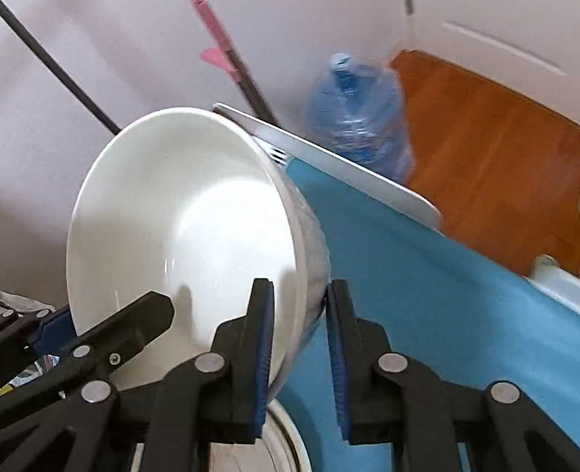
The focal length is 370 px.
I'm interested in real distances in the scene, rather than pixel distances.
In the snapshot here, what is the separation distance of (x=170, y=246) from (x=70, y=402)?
4.47 inches

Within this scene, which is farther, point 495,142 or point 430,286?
point 495,142

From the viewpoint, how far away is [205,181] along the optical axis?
16.5cm

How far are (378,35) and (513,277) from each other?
116.7 centimetres

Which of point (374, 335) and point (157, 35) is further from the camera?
point (157, 35)

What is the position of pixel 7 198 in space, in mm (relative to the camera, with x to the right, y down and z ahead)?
(-562, -57, 582)

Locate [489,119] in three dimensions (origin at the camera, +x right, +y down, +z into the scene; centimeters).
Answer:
(68.2, -38.2, 109.2)

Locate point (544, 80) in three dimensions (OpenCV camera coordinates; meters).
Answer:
(0.858, -0.497, 0.954)

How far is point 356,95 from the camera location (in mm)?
858

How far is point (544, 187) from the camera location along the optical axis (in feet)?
3.143

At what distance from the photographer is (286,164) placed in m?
0.370

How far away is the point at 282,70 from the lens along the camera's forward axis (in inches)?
36.97

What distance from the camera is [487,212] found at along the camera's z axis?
0.998 m

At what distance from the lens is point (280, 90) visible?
97.8cm

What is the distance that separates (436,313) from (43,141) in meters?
0.710

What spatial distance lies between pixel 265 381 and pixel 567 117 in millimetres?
1411

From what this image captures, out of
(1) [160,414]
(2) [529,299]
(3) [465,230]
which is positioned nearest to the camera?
(1) [160,414]

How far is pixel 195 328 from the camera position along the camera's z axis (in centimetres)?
16.7

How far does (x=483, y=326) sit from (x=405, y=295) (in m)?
0.069

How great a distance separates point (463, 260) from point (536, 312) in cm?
7.7

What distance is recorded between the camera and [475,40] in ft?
3.421

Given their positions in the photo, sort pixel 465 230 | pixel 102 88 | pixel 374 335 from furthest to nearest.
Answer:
pixel 465 230
pixel 102 88
pixel 374 335

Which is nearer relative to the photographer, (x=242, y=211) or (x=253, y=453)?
(x=242, y=211)
